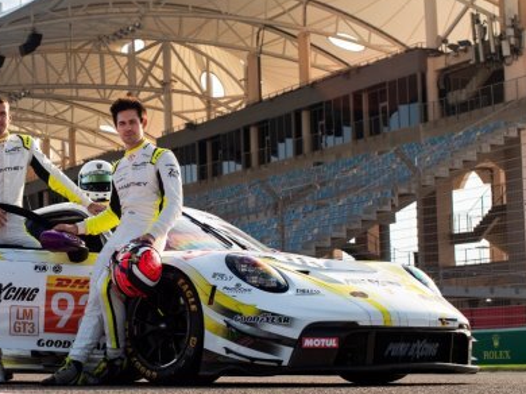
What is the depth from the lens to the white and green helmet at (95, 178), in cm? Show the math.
Edge pixels: (96, 159), (96, 201)
Actual size across the view ≈ 32.0 cm
Size in pixels = 201 − 159 = 42 px
Focal length ≈ 1280 px
Distance from the camera = focal length × actual size / size in pixels = 1280 × 32.0 / 42 = 975.2 cm
